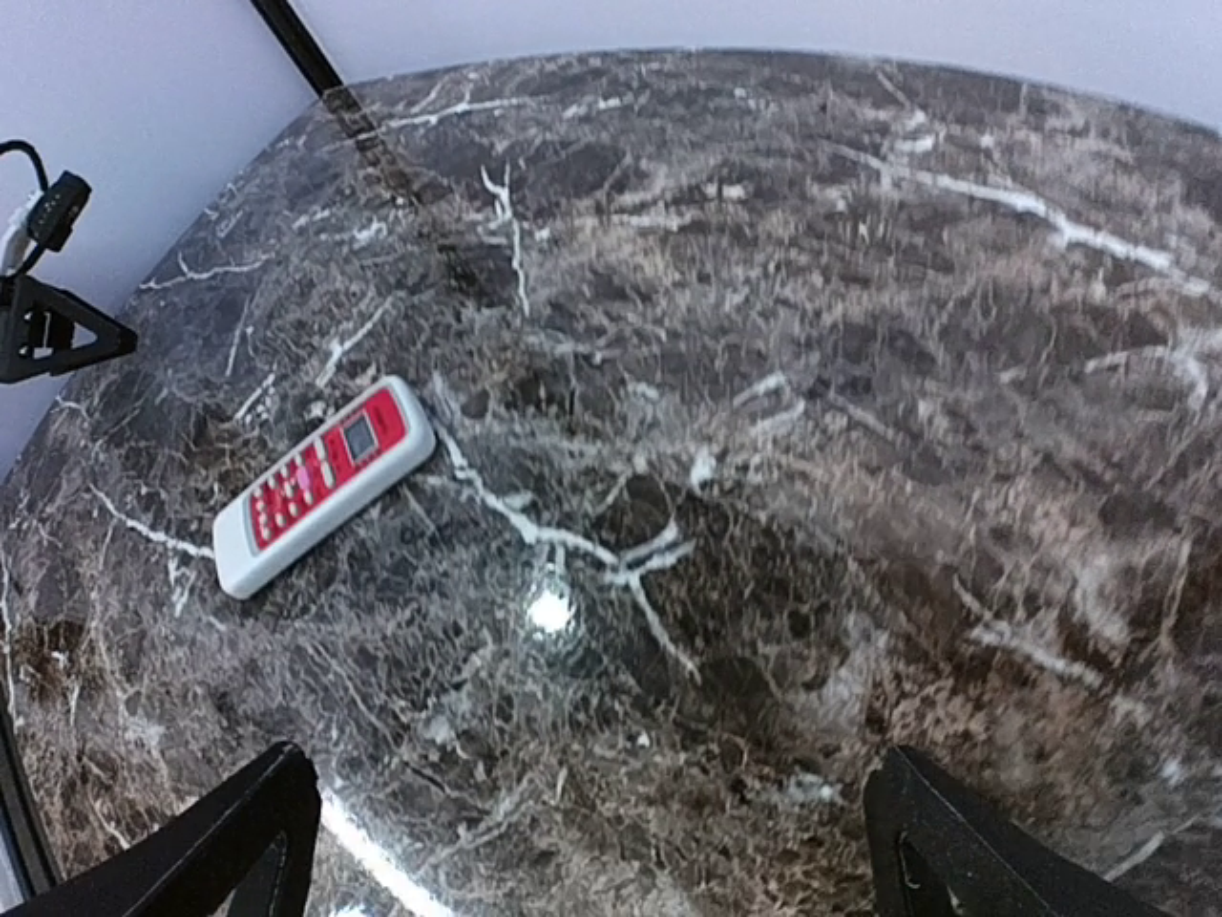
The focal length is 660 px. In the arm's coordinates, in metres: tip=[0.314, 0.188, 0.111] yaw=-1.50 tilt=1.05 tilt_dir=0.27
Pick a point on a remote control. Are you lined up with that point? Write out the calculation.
Remote control: pixel (379, 438)
Spot straight below the gripper: (715, 808)
Offset right in the picture ≈ -0.137 m
Offset up in the picture ≈ 0.158 m
Picture right, in the arm's axes = (cos(yaw), sin(yaw)) = (cos(-1.50), sin(-1.50)) = (0.071, -0.997)
Picture up, in the arm's axes = (-sin(yaw), cos(yaw)) = (0.997, 0.071)
Move = offset right × picture right + offset up × picture up = -0.137 × (0.071, -0.997) + 0.158 × (0.997, 0.071) = (0.148, 0.148) m
Target = tip + move = (0.314, 0.188) + (0.148, 0.148) = (0.462, 0.336) m
Distance to move = √(0.148² + 0.148²) = 0.209 m
Lined up (within 0.02 m)? 0.209 ≥ 0.02, so no
